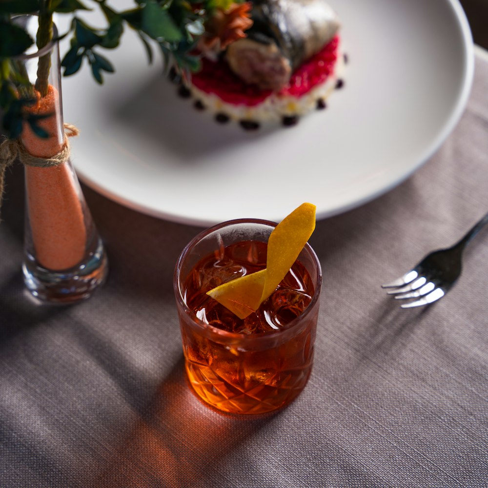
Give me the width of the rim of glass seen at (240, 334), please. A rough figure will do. About 8cm, judging by the image.
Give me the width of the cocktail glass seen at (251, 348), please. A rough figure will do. About 8cm, judging by the image.
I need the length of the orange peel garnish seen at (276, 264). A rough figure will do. close to 7cm
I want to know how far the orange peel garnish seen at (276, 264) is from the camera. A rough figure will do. 48cm or so.
